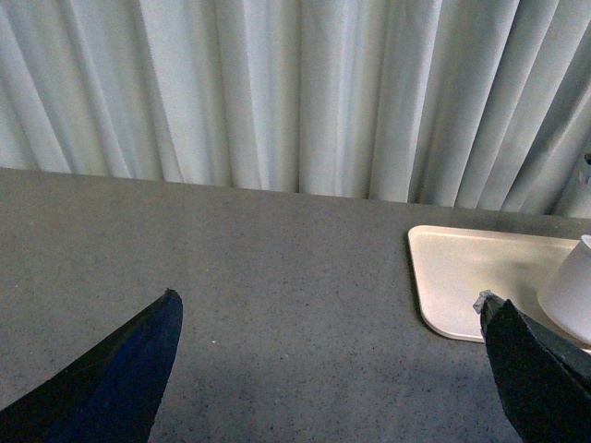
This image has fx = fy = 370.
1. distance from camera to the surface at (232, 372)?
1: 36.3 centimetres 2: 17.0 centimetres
1
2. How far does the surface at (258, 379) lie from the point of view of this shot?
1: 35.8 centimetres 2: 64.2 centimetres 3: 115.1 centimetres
1
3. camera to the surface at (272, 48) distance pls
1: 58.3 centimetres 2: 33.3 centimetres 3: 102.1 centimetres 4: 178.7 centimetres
1
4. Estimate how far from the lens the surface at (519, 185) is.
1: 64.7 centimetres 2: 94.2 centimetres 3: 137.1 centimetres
1
